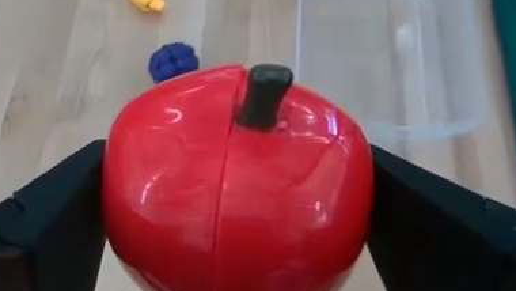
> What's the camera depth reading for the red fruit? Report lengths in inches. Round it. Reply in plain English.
The distance between the camera and the red fruit comes out to 3 inches.
